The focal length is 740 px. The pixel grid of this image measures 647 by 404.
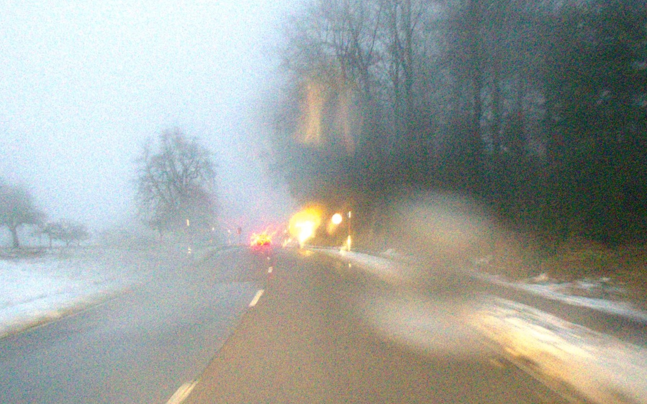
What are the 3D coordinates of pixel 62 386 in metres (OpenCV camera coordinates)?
(-2.64, 1.78, 7.48)

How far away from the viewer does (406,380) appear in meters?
7.54

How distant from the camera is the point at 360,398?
673 cm

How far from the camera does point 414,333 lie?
10928 millimetres

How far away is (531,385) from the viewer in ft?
23.6

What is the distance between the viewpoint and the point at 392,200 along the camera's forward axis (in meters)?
46.9

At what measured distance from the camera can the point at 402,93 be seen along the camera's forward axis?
48848mm

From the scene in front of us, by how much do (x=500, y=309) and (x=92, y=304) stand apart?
9.12 meters

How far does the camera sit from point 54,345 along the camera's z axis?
10.6 m

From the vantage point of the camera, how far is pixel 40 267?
3147 cm

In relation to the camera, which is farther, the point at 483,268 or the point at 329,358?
the point at 483,268

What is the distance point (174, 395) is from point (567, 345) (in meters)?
4.79

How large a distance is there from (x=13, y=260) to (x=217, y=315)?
23.8 meters

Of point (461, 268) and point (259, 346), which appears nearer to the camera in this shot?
point (259, 346)

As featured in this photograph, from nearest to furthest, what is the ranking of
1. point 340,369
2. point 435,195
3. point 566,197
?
point 340,369 < point 566,197 < point 435,195

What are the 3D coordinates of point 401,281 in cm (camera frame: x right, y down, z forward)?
(216, 212, 2041)

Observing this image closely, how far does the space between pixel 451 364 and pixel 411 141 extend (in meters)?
36.8

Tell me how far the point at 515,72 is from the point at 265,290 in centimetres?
968

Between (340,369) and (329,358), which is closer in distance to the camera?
(340,369)

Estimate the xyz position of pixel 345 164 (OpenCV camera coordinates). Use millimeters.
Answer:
(1779, -2819, 58927)

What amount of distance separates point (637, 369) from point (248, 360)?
171 inches

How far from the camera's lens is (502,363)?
850cm

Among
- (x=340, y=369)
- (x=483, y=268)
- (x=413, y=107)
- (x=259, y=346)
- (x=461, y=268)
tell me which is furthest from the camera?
(x=413, y=107)
